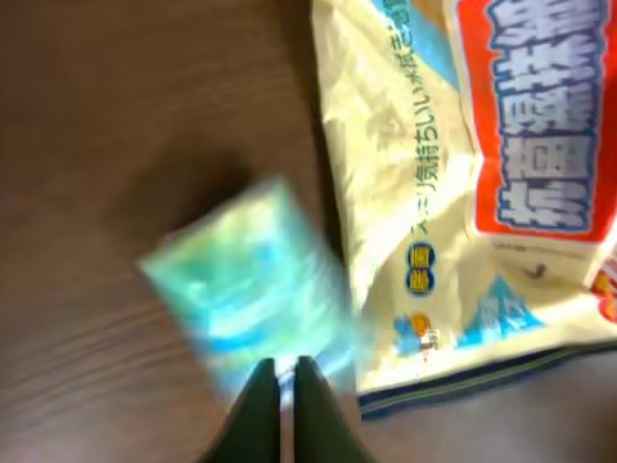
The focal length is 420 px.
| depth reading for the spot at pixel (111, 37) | 15.0 cm |
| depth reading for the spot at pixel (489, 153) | 14.9 cm |
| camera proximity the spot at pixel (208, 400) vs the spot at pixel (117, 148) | the spot at pixel (117, 148) |
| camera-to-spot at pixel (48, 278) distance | 16.4 cm |
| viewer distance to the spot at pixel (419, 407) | 17.3 cm |
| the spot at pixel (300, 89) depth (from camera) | 16.1 cm |
